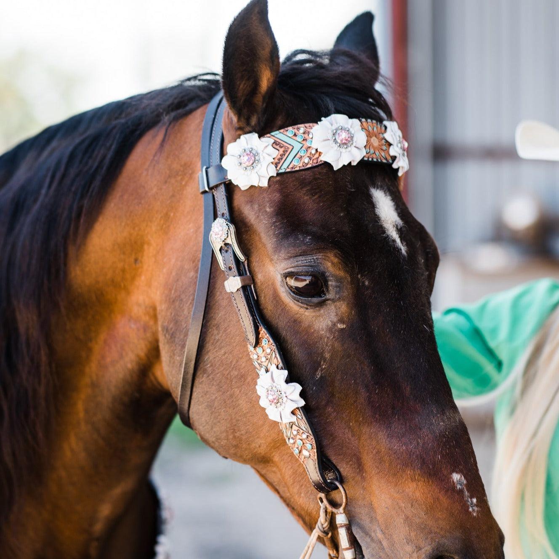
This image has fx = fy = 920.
How far back from the lens is the tooled leather strap seen at column 243, row 305 (centimeters)? Roughly is fine. 102
How much jaw opening does the decorated browband seen at column 313, row 148 require (centimeters)? Roughly is fine. 5
How long is the tooled leather strap seen at column 243, row 305 (centimeters)? Roughly is fine. 45
What's the camera's distance to the silver buckle seen at column 224, row 238 (centimeters)? Roughly is fine. 103
